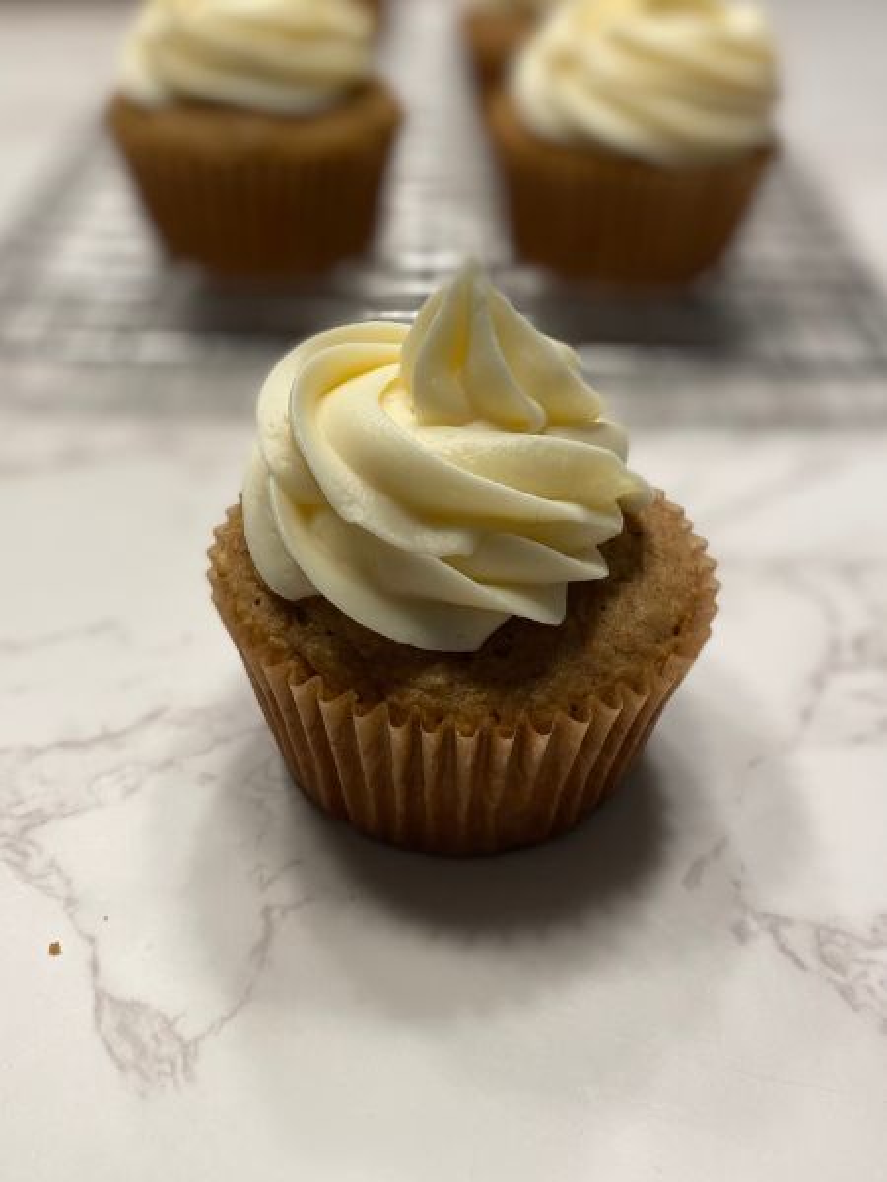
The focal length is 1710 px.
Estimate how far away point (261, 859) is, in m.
0.25
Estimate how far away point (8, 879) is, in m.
0.25
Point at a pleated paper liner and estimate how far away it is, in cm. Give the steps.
Location: (458, 761)
Edge pixels: (284, 753), (647, 737)
Apparent span = sqrt((647 - 284)**2 + (753 - 737)**2) = 363 px
True span ~ 5.1 cm
Distance from the camera = focal length * true span / apparent span = 1710 * 5.1 / 363 = 24.0 cm
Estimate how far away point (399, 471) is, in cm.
22.4
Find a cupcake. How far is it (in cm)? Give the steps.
Location: (454, 578)
Edge pixels: (395, 326), (513, 846)
Apparent span = sqrt((513 - 395)**2 + (846 - 326)**2) = 533 px
True span ~ 7.3 cm
Distance from the camera = focal length * true span / apparent span = 1710 * 7.3 / 533 = 23.4 cm
